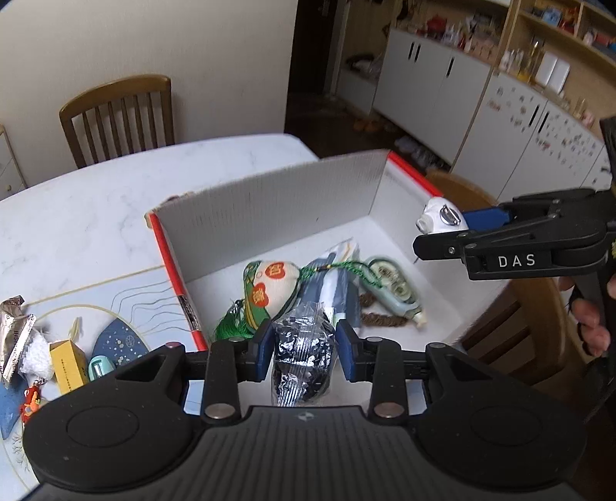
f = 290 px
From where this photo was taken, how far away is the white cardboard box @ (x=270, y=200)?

about 292mm

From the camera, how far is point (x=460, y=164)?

about 1707mm

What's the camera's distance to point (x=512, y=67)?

about 1109mm

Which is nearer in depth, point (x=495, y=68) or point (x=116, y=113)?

point (x=116, y=113)

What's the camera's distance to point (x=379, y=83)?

about 2122mm

